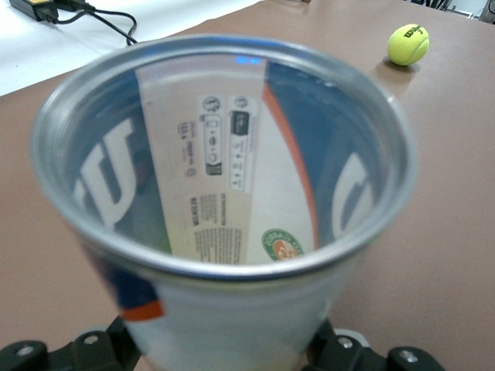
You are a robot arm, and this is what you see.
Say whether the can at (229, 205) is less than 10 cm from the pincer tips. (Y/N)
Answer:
Y
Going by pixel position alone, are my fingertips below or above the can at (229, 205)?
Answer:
below
